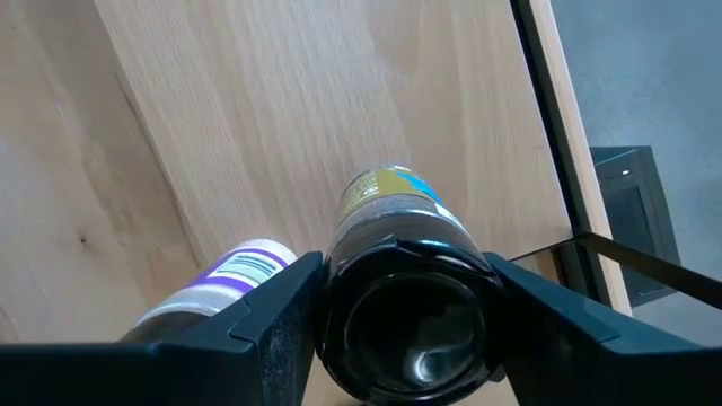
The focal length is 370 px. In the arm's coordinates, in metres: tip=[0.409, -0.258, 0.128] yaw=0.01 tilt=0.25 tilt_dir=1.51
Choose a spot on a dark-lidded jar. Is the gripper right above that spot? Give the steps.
Dark-lidded jar: pixel (397, 283)
Going straight down, the gripper lands at: (403, 266)
Error right in the image: about -0.005 m
Error up in the image: about 0.004 m
Image right, in the arm's axes = (cos(yaw), sin(yaw)) = (cos(0.01), sin(0.01)) = (1.000, 0.010)
Image up, in the arm's axes = (-sin(yaw), cos(yaw)) = (-0.010, 1.000)
Move = error right * image right + error up * image up = -0.005 * (1.000, 0.010) + 0.004 * (-0.010, 1.000) = (-0.005, 0.004) m
Target = tip + move = (0.409, -0.258) + (-0.005, 0.004) = (0.404, -0.254) m
Length of the move = sqrt((-0.005)^2 + 0.004^2) = 0.006 m
Lined up (within 0.02 m)? 0.006 < 0.02, so yes
